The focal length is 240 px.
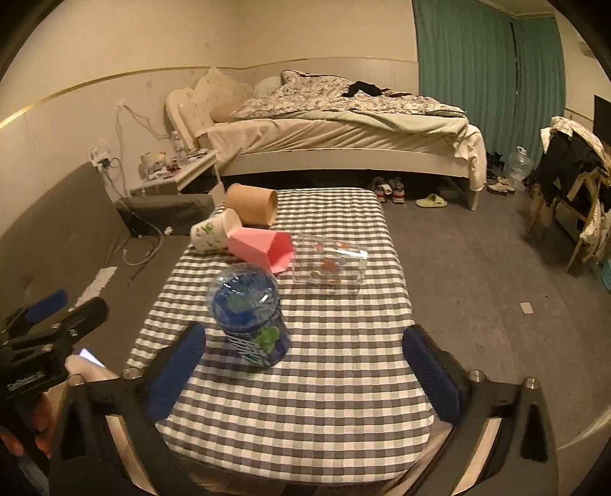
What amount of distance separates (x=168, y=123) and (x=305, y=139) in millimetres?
974

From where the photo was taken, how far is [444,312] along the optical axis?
82.1 centimetres

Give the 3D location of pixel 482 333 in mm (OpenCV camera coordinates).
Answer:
(710, 310, 708)

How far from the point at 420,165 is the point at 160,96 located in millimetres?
1769

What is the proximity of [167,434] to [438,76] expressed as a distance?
3.37m

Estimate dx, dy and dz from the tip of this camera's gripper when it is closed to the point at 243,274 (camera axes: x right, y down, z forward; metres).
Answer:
(-0.060, -0.020, 0.090)

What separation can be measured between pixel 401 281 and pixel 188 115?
167.6 centimetres

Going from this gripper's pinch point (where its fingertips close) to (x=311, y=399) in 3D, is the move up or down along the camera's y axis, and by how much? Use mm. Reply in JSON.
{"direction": "down", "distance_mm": 114}

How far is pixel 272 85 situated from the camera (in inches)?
61.44

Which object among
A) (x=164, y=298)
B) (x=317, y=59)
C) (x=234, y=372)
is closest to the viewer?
(x=234, y=372)

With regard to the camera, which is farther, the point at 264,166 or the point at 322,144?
the point at 264,166

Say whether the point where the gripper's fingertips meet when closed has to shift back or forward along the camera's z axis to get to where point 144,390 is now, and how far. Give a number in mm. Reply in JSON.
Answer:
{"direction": "back", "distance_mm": 74}

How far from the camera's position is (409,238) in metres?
1.20

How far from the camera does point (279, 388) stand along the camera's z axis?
22.7 cm

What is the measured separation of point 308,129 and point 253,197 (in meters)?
1.06

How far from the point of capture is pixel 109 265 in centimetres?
75.4

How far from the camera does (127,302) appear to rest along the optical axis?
0.60 meters

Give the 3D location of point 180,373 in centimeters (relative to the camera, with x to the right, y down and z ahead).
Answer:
(-5.0, 4.7, 7.7)

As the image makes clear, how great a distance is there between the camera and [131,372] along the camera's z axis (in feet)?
0.20

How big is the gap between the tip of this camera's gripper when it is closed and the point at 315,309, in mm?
182

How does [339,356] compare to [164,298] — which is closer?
[339,356]

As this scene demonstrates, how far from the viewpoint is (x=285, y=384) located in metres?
0.23

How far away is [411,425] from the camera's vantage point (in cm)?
17.5

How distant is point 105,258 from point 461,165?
202.3 cm

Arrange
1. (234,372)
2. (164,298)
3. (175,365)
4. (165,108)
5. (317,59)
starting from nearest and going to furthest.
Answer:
(175,365), (234,372), (164,298), (165,108), (317,59)

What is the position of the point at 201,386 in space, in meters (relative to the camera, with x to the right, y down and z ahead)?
(-0.123, 0.154, 0.228)

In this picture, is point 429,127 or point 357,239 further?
point 429,127
